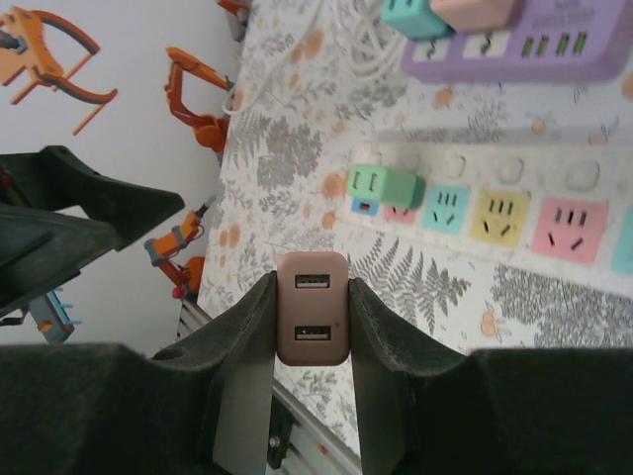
Looking through the camera, the spot at (513,287) is about 0.27 metres away.
The camera is separated from the spot at (121,339) by 0.72 metres.
distance from the spot at (280,295) to the spot at (555,235) is roughly 0.18 metres
